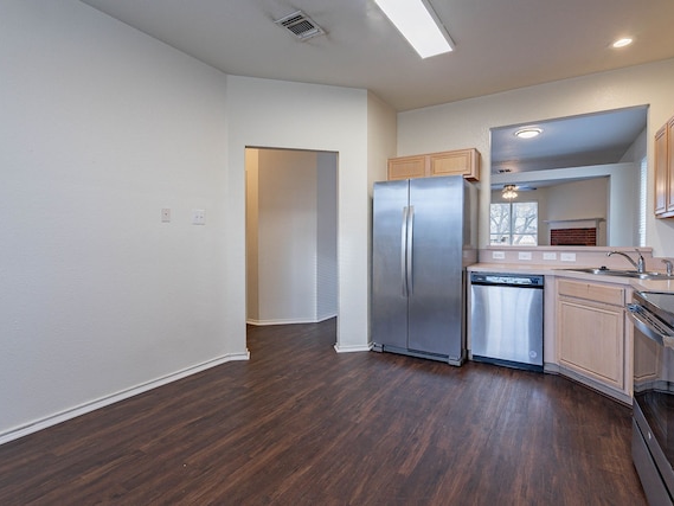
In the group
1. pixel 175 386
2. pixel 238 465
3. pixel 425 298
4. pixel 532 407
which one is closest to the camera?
pixel 238 465

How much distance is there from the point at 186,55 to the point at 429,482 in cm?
363

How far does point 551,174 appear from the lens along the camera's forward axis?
12.9 feet

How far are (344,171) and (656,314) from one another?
112 inches

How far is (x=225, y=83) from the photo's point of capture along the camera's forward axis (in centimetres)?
346

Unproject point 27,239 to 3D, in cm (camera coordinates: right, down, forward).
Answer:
(-188, -8, 220)

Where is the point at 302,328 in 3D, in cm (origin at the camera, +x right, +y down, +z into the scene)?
(-45, 101, 470)

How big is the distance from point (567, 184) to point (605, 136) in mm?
610

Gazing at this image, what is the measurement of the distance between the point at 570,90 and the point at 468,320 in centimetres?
248

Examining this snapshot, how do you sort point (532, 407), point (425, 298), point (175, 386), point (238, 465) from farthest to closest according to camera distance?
point (425, 298) → point (175, 386) → point (532, 407) → point (238, 465)

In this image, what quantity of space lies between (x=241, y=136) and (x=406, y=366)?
276 cm

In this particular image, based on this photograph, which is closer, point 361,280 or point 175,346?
point 175,346

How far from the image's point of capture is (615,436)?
203 centimetres

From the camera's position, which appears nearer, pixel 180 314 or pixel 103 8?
pixel 103 8

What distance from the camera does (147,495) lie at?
1.63 metres

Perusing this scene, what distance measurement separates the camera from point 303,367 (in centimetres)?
326

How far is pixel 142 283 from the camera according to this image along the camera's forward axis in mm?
2800

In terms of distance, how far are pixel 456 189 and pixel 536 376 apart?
1797mm

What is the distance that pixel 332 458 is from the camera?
1892mm

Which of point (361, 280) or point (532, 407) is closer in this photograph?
point (532, 407)

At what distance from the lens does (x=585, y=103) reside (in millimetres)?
3311

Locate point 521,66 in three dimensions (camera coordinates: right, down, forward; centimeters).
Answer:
(171, -172, 318)

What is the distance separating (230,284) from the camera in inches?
138
